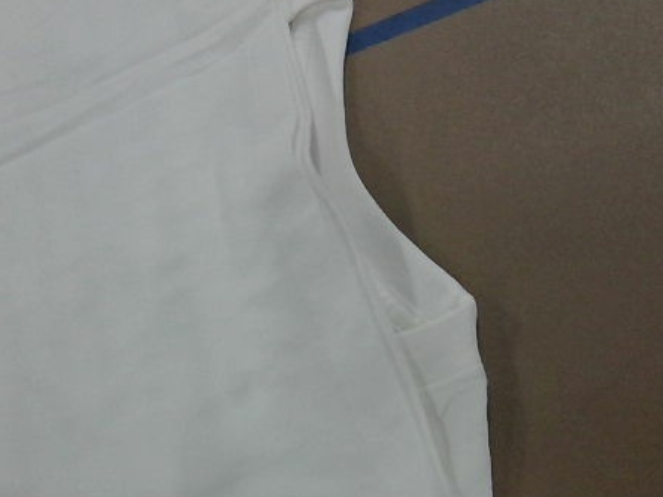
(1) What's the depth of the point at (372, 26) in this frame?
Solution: 292 mm
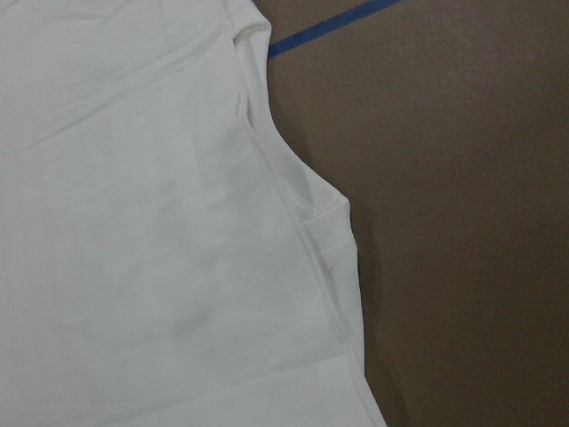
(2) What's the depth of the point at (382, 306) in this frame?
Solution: 223 mm
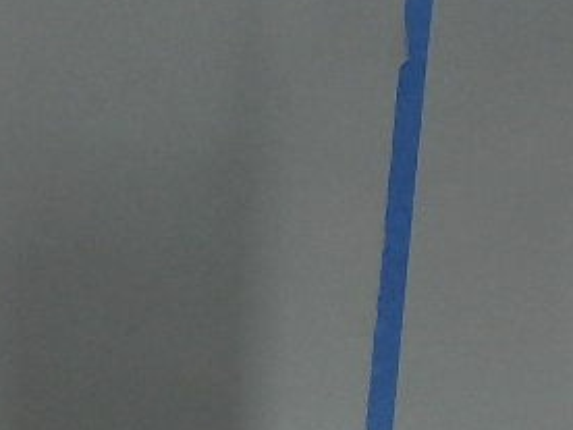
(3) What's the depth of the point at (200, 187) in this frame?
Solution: 355 mm
